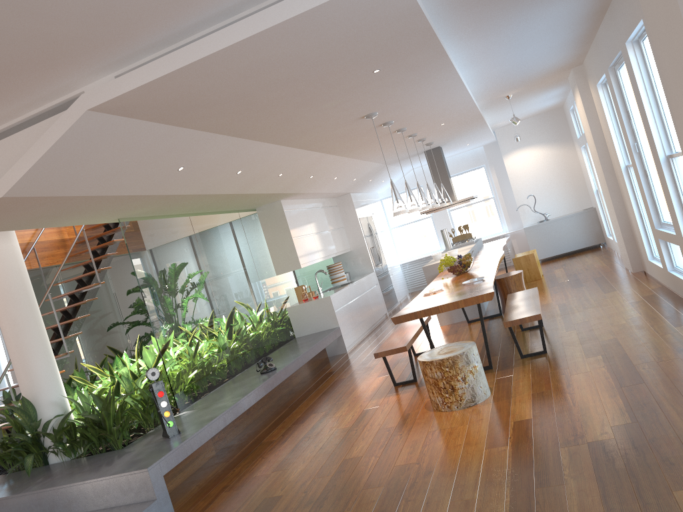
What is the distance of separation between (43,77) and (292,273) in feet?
19.5

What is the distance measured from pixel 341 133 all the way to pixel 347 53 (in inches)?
98.0

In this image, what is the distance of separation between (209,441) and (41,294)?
3.71 m

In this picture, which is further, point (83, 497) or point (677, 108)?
point (83, 497)

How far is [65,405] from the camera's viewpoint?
5151 millimetres

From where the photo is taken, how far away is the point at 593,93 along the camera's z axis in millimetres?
7246

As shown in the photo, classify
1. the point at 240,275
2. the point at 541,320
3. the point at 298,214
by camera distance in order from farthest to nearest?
the point at 298,214
the point at 240,275
the point at 541,320

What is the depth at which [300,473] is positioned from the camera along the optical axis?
4.08 m

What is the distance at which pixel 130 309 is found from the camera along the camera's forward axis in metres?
8.97

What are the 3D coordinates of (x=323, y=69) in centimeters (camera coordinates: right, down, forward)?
(-12, -119, 377)

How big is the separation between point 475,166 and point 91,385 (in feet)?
28.9

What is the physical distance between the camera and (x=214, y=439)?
5235mm

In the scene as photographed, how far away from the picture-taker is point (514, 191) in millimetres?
11565

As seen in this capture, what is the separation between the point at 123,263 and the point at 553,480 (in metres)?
7.67

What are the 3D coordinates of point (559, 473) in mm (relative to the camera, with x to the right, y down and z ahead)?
(1099, 1092, 2976)

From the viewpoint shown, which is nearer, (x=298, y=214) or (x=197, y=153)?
(x=197, y=153)

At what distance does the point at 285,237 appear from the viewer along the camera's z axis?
26.8ft

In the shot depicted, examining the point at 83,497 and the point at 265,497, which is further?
the point at 83,497

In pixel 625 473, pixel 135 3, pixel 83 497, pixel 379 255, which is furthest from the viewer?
pixel 379 255

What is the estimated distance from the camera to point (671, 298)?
570cm

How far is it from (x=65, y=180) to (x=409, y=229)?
383 inches

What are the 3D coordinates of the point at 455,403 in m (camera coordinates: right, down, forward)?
(0.85, 1.09, 4.37)

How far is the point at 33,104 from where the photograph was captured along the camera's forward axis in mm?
3384
